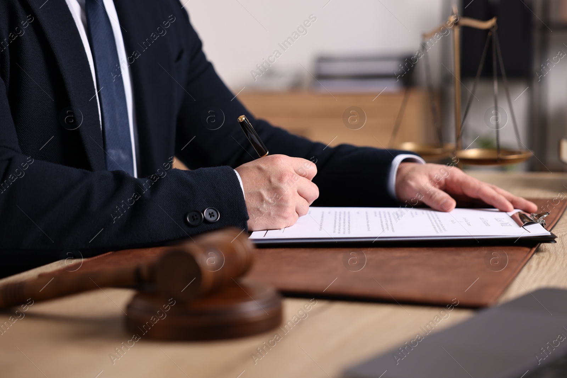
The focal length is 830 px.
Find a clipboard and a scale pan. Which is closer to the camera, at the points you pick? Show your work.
Clipboard: pixel (404, 241), depth ≈ 77.3 cm
Scale pan: pixel (492, 156), depth ≈ 108.1 cm
Comparison: 77.3 < 108.1
Closer: clipboard
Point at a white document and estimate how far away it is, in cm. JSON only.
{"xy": [399, 225], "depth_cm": 82.2}
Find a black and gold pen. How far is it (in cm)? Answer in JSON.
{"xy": [253, 136], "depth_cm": 91.3}
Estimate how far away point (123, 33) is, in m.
1.055
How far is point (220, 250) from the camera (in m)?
0.590
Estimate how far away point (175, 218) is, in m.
0.802
